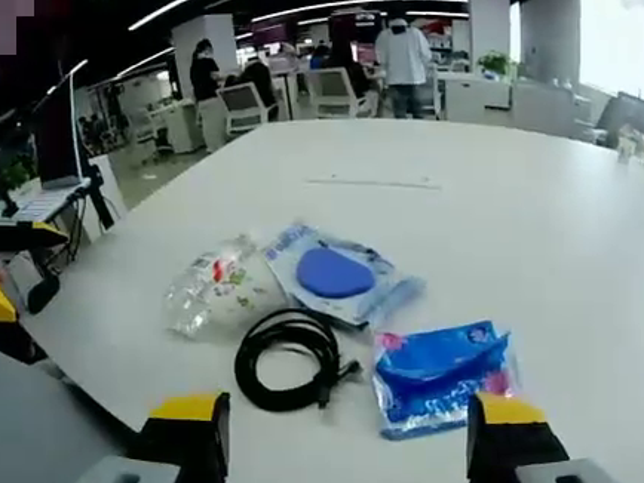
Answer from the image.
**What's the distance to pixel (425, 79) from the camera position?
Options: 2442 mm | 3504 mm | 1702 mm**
2442 mm

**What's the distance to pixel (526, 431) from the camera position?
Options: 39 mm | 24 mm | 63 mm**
63 mm

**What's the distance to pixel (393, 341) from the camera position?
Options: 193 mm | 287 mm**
287 mm

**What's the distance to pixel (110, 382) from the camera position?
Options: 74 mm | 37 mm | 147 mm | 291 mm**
291 mm

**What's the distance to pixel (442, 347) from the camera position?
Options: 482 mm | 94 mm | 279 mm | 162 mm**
279 mm

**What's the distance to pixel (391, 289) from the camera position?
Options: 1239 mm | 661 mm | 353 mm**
353 mm

